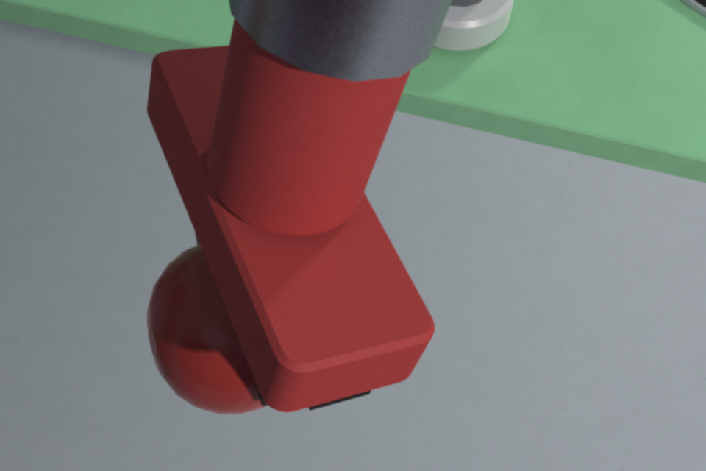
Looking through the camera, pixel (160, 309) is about 13.3 inches away.
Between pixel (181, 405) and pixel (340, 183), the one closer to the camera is pixel (340, 183).
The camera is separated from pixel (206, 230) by 11.7 inches.
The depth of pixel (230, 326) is 12.8 inches.
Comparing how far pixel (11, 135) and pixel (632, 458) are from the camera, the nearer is pixel (632, 458).
